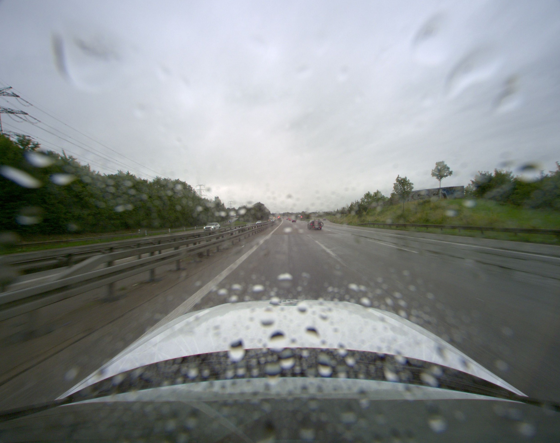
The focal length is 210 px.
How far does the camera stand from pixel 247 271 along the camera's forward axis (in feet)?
20.4

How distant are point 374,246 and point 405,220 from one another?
2394 centimetres

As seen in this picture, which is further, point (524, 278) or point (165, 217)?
point (165, 217)

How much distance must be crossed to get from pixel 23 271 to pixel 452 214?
31.6m

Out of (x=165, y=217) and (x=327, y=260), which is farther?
(x=165, y=217)

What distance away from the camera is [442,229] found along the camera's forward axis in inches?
756

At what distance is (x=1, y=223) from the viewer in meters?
20.5

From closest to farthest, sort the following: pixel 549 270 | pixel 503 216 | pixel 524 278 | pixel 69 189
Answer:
pixel 524 278 → pixel 549 270 → pixel 503 216 → pixel 69 189

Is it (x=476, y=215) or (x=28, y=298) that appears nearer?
(x=28, y=298)

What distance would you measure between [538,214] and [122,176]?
64.2 m

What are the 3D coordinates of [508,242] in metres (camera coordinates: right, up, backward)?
(11.78, -1.17, -11.00)

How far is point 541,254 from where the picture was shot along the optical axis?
7.76 metres

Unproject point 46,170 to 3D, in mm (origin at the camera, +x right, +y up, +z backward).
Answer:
(-26222, 5424, -23097)

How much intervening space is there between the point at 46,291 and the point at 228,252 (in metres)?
7.06

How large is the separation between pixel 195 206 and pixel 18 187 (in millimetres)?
55477

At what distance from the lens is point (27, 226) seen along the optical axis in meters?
22.5

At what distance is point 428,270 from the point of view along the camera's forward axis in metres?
5.71

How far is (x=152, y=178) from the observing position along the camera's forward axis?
2922 inches

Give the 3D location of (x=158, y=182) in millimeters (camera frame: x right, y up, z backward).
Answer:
(-44212, 13285, -73684)

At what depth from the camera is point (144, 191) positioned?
45.6 m

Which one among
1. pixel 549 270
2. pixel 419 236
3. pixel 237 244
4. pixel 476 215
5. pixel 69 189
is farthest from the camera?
pixel 69 189

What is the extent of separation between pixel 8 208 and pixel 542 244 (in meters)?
41.8

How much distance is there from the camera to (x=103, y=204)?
109ft
